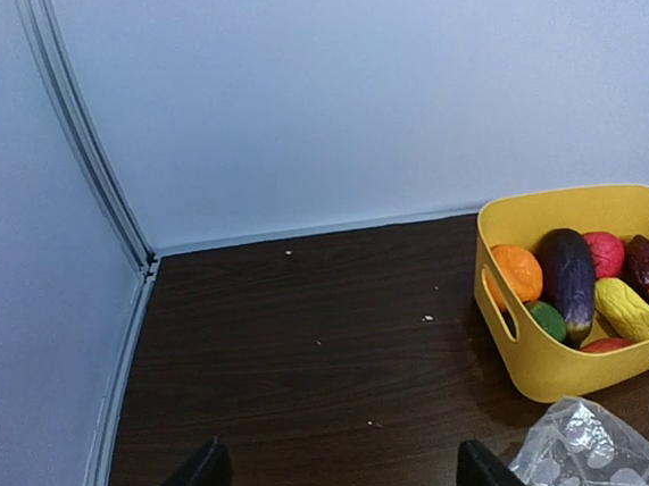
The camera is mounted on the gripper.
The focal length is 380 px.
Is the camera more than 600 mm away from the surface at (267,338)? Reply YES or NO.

NO

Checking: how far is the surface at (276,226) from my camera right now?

~578 mm

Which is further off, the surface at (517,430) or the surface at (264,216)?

the surface at (264,216)

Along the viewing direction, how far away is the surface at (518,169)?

~533 mm

